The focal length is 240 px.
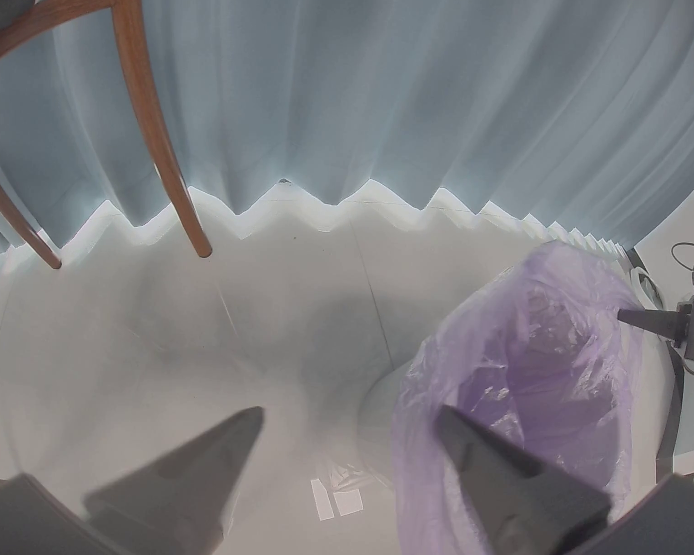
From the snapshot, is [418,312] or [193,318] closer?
[193,318]

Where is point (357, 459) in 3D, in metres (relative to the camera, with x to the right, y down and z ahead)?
(0.015, 0.248, 0.268)

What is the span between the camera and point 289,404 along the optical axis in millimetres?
292

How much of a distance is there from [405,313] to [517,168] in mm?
505

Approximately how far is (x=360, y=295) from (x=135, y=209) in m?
0.442

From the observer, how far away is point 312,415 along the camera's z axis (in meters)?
0.291

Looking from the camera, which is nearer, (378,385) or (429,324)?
(378,385)

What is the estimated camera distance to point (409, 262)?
0.483 meters

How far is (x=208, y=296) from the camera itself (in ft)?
1.133

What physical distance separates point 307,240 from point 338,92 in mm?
262

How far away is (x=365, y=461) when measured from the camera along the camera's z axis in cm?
26.9

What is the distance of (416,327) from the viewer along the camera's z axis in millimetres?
405

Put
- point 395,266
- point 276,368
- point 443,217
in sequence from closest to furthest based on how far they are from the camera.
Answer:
point 276,368 < point 395,266 < point 443,217

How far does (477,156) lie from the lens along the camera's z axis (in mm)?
500

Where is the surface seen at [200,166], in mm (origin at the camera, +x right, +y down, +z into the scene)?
(-262, -205, 363)

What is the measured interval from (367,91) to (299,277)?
0.310 metres

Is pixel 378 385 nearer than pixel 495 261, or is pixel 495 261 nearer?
pixel 378 385

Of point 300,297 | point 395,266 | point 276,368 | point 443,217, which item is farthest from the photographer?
point 443,217

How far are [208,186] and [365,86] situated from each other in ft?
1.071

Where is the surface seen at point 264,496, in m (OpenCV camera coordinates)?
(-0.103, 0.273, 0.213)

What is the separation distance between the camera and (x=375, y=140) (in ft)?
1.345

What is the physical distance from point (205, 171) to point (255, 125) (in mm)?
130

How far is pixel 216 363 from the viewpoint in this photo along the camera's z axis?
296 millimetres
